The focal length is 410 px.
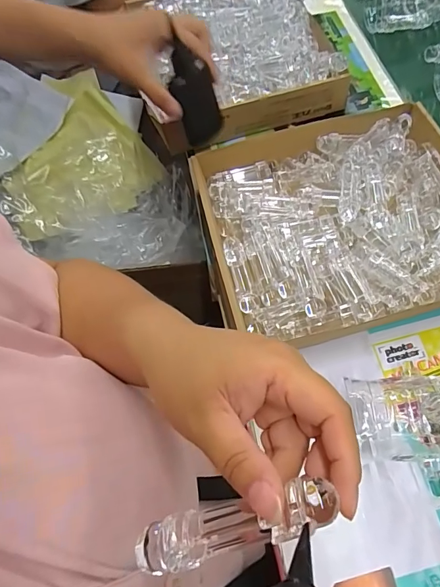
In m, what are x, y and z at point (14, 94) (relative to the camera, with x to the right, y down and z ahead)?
(-0.374, -0.374, 0.831)

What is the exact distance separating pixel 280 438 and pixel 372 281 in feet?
0.90

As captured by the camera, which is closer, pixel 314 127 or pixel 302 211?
pixel 302 211

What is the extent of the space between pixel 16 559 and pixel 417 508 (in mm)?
318

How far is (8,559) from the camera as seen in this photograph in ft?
0.63

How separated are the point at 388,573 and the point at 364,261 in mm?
292

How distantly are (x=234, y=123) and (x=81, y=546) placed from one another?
0.52m

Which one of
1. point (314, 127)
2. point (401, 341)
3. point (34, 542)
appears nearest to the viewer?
point (34, 542)

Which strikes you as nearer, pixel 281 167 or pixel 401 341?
pixel 401 341

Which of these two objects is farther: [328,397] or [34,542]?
[34,542]

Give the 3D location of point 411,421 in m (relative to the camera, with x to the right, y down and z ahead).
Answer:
(0.163, 0.108, 0.327)

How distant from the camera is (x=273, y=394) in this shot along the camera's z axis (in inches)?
7.51

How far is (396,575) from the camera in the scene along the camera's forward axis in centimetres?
33.0

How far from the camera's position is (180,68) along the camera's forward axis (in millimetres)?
442

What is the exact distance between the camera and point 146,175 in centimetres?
78.9

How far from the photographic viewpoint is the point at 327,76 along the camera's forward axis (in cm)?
55.8

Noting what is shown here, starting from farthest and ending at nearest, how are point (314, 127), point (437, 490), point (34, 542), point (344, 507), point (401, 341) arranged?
point (314, 127), point (401, 341), point (437, 490), point (34, 542), point (344, 507)

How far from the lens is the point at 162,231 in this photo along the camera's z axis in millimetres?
692

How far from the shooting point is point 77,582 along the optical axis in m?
0.21

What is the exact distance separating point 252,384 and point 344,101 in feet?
1.75

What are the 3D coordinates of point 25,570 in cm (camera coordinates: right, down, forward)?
(-8.3, 12.3, 19.4)

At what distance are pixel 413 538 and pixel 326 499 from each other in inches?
9.63

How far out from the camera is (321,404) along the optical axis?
0.18 m
